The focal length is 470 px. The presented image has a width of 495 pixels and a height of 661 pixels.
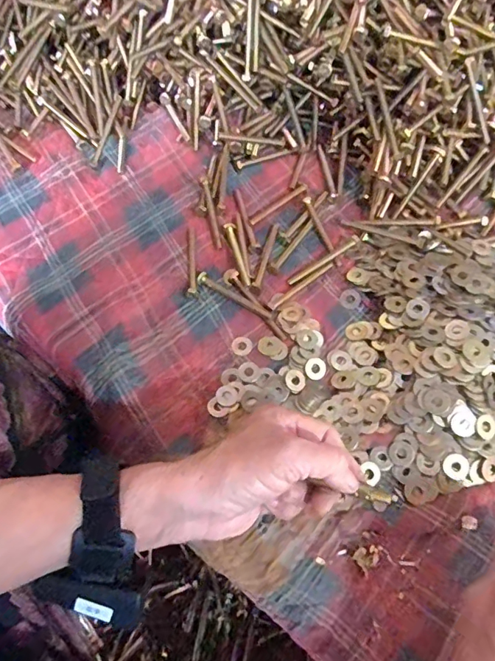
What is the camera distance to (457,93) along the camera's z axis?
0.481 metres

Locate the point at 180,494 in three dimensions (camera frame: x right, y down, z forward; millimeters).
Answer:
(-40, 97, 277)

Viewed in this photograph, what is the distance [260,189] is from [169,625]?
1.830 ft

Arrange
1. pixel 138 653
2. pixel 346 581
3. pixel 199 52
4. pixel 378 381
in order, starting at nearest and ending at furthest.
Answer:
1. pixel 346 581
2. pixel 378 381
3. pixel 199 52
4. pixel 138 653

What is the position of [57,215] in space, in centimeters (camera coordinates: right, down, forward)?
(-20.4, -12.3, 50.3)

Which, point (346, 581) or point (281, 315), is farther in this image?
point (281, 315)

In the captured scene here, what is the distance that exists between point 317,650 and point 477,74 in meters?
0.558

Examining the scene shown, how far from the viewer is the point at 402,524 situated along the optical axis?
368 millimetres

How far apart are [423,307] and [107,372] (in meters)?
0.286

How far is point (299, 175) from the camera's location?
53.7 cm

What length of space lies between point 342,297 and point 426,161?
0.180 m

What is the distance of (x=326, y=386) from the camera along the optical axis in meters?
0.422

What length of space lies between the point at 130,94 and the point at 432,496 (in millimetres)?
517

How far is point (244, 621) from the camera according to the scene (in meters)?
0.617

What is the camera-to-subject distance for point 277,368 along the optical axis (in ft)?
1.410

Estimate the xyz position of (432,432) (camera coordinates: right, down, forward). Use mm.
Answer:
(150, 83, 387)

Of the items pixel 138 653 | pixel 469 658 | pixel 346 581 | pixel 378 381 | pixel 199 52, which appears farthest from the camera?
pixel 138 653

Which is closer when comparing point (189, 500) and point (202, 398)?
point (189, 500)

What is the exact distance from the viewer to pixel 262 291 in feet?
1.519

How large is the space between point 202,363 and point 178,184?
0.218 meters

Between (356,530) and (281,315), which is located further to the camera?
(281,315)

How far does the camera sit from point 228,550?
36.9cm

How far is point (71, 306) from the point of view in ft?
1.480
